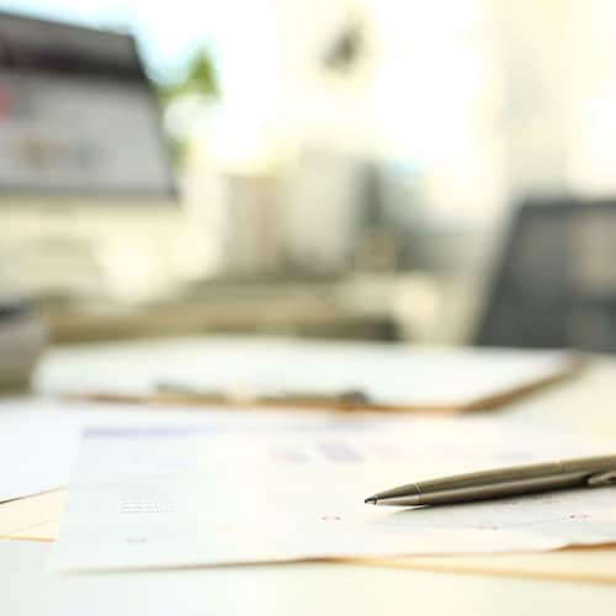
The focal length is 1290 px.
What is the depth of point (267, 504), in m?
0.424
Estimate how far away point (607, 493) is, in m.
0.435
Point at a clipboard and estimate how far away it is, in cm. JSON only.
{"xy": [376, 393], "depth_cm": 60.0}
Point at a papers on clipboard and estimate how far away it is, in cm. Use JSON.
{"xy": [313, 375], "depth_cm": 67.0}
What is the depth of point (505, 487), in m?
0.426
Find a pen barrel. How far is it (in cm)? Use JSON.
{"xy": [502, 488], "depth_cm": 42.6}
